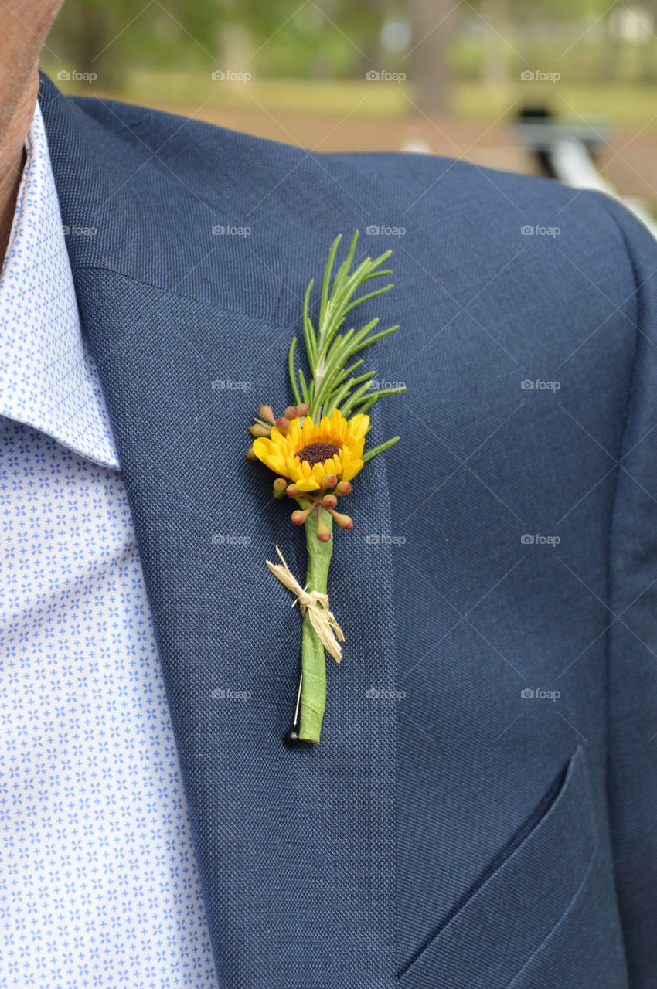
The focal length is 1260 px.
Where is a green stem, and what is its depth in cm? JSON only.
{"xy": [311, 635], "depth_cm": 35.3}
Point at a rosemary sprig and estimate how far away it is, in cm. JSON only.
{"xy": [338, 343], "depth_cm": 37.1}
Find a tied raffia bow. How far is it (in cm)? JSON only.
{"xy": [311, 607], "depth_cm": 35.2}
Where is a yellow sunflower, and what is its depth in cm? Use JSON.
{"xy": [314, 449], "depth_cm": 35.5}
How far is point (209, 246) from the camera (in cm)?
38.4
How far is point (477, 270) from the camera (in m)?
0.42
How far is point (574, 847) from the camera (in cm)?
39.9
